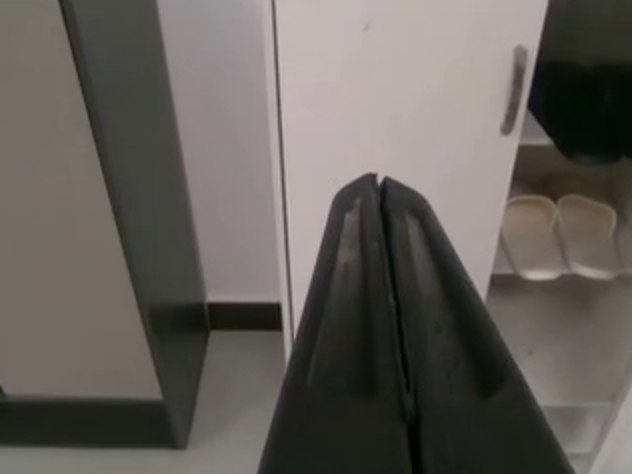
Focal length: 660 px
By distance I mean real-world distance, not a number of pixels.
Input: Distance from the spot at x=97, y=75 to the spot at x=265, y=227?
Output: 0.455 m
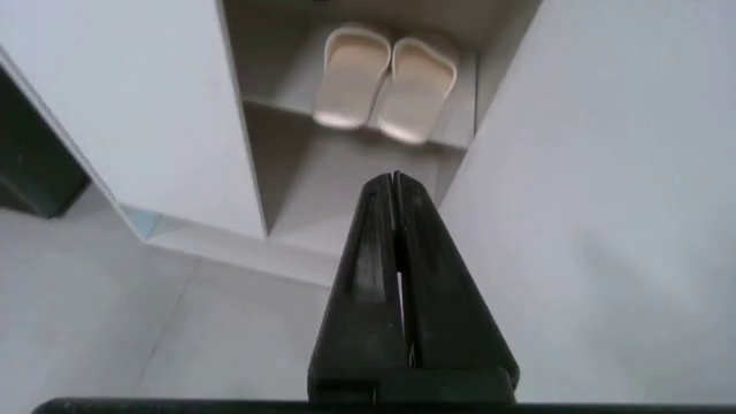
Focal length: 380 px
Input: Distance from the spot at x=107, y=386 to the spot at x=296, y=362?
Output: 0.289 m
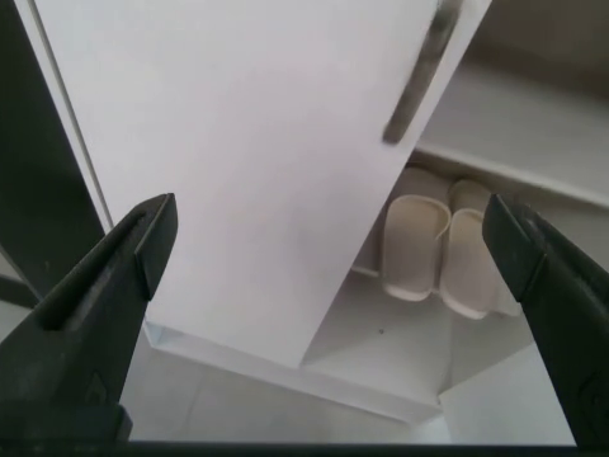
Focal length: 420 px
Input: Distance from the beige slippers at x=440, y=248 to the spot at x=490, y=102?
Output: 0.179 m
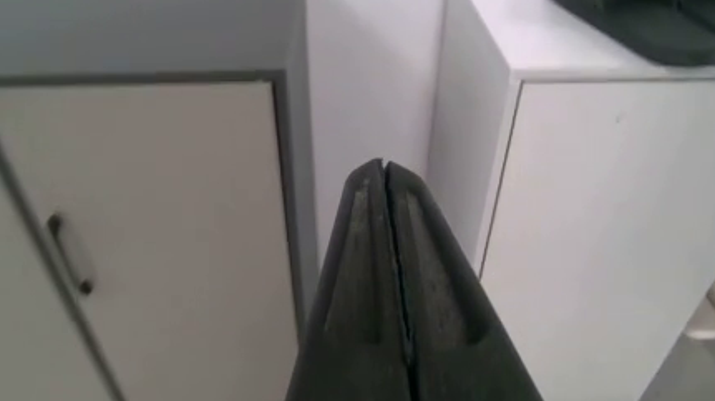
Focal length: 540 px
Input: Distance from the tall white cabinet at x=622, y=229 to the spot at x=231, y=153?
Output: 0.336 m
